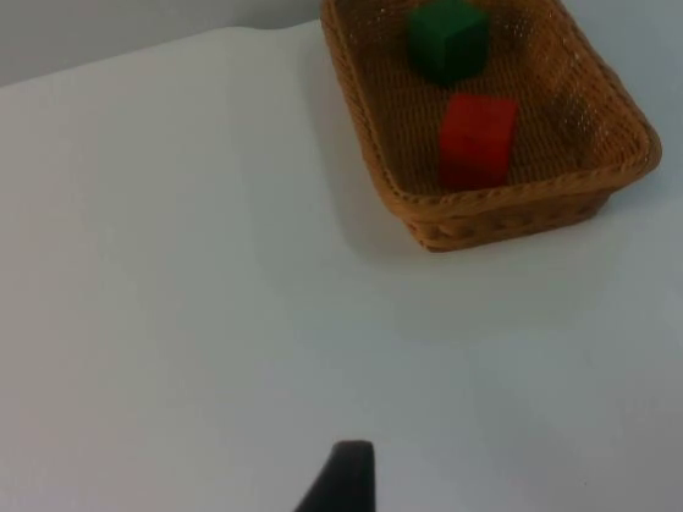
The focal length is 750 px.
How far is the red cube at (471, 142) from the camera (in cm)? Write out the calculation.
Real size ≈ 5.1 cm
Edge pixels: (439, 138), (511, 148)
Size in the image = √((511 − 439)² + (148 − 138)²) = 73 px
Depth = focal length × real size ÷ size in the image = 750 × 5.1 ÷ 73 = 52.4 cm
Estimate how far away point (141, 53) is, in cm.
70.1
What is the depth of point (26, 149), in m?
0.612
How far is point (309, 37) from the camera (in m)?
0.715
